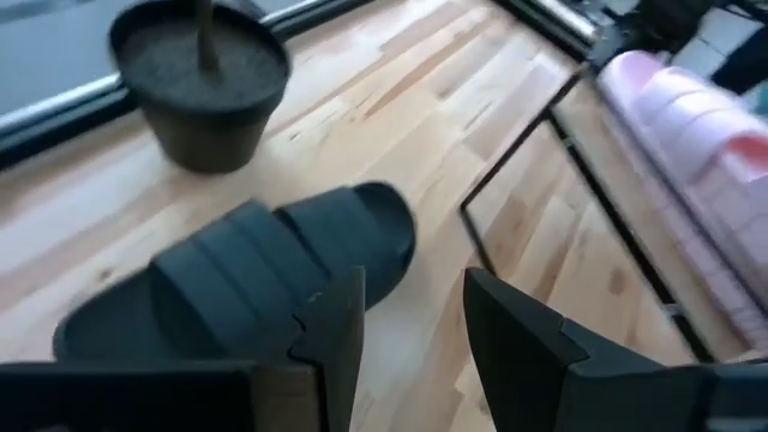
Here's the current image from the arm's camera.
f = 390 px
Operator: how far should the hand go to the side and up or down to be in front of the pink slide at (702, 137)
Roughly is fine.
Robot: Right 190 mm; up 21 mm
Operator: Would the plant pot at (207, 109) remain out ahead of the end effector after it moves 300 mm forward?
Robot: No
Operator: In order to align with the black slide at (207, 306), should the arm translate left or right?
Robot: Left
